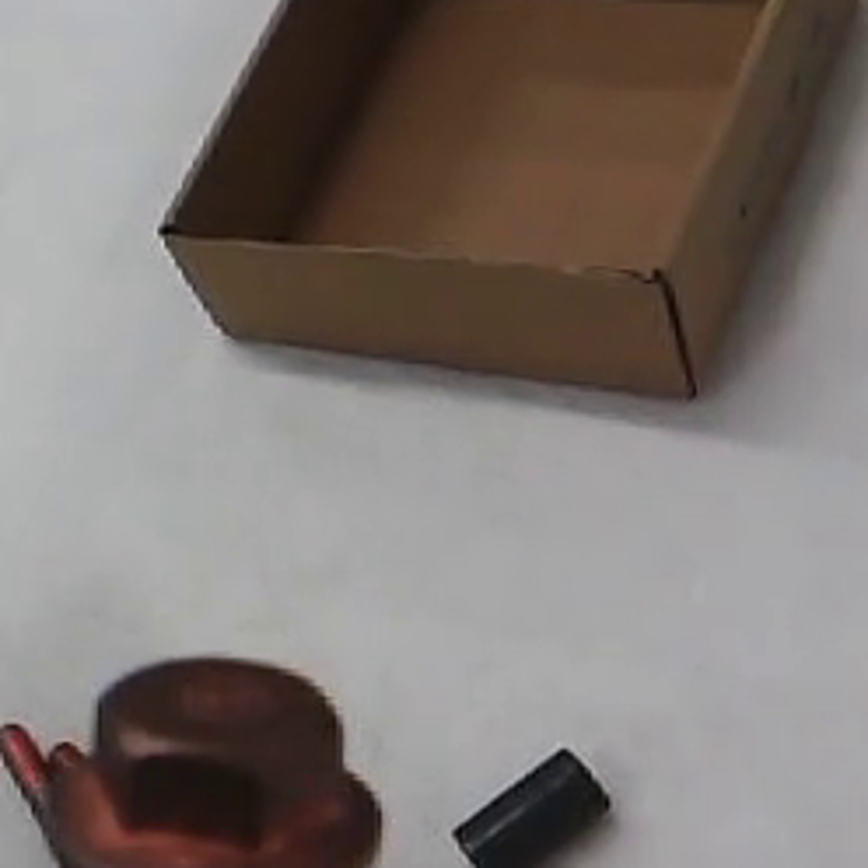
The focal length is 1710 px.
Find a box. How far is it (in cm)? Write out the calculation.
Pixel: (512, 127)
Endpoints: (256, 52), (808, 129)
Apparent size = √((808 - 256)² + (129 - 52)²) = 557 px
Real size ≈ 15.9 cm
Distance from the camera = focal length · real size / apparent size = 1710 · 15.9 / 557 = 48.8 cm
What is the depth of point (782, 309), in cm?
46.6
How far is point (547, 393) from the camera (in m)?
0.480
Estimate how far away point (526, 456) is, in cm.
47.2
